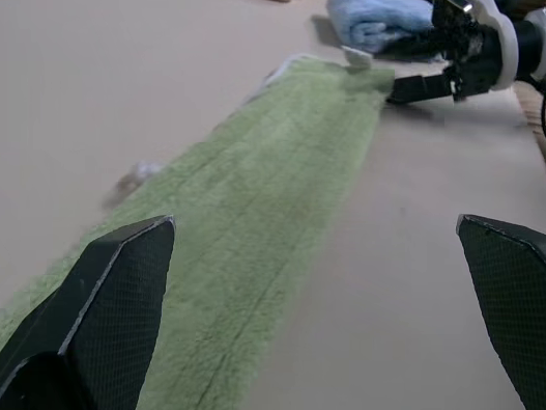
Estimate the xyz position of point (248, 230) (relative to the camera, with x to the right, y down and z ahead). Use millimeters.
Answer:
(-13, 14, 218)

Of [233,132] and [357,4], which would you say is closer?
[233,132]

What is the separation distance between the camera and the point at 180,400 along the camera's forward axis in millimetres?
146

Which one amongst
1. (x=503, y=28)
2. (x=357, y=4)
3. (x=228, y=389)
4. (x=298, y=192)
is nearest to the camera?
(x=228, y=389)

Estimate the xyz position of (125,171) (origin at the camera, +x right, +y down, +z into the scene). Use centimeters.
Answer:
(-8.6, -1.9, 24.0)

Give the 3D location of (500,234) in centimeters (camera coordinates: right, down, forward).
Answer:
(4.6, 0.6, 8.2)

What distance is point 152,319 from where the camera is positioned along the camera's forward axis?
0.287ft

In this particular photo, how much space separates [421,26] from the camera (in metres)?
0.481

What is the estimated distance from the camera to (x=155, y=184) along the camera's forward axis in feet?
0.767

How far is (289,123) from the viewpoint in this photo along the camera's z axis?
31.7 centimetres

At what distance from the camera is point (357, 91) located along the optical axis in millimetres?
383

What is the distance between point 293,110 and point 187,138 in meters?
0.100

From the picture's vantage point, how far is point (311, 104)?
0.348 meters

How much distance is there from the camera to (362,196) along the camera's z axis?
0.262 meters

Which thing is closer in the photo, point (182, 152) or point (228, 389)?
point (228, 389)

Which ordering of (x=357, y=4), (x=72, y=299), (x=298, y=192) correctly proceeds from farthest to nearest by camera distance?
(x=357, y=4) → (x=298, y=192) → (x=72, y=299)

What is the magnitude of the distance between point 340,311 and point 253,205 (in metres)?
0.080

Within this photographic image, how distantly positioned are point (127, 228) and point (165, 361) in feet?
0.285

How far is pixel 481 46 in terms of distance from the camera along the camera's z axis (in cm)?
34.7

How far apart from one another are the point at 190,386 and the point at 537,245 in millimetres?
125

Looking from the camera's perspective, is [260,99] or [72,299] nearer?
[72,299]

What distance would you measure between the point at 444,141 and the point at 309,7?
367mm
